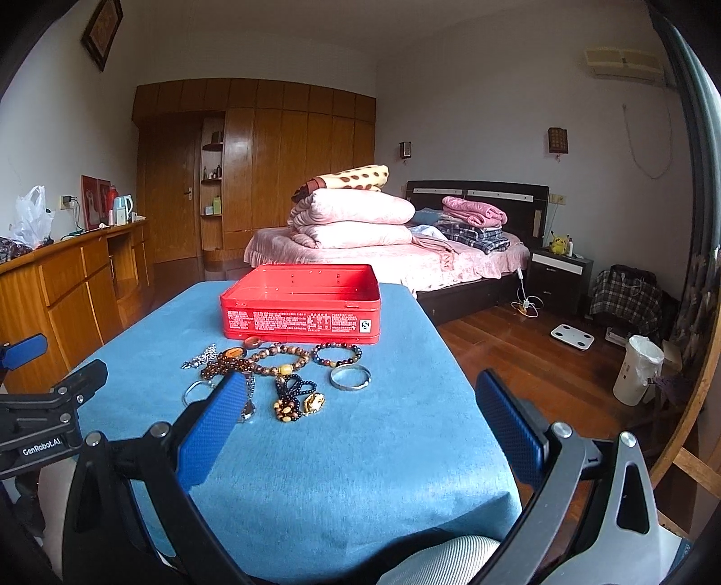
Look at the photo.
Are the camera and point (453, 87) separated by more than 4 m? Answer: No
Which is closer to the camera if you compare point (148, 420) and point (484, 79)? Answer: Point (148, 420)
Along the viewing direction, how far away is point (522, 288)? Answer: 1.97 m
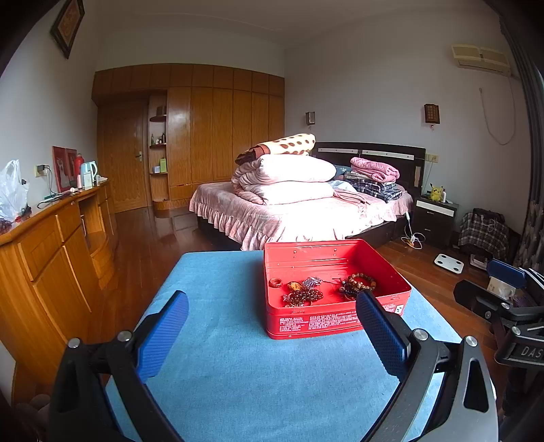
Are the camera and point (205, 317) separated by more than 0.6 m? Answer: No
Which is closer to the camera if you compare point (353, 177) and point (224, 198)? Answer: Point (224, 198)
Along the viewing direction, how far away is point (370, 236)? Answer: 1.57 m
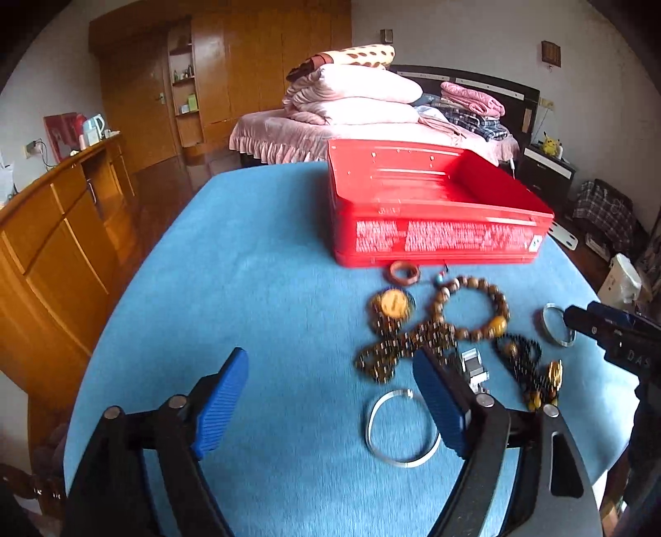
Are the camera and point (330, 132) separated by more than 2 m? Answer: No
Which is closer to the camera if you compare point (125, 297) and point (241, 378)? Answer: Point (241, 378)
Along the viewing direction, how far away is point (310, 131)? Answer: 1.02 m
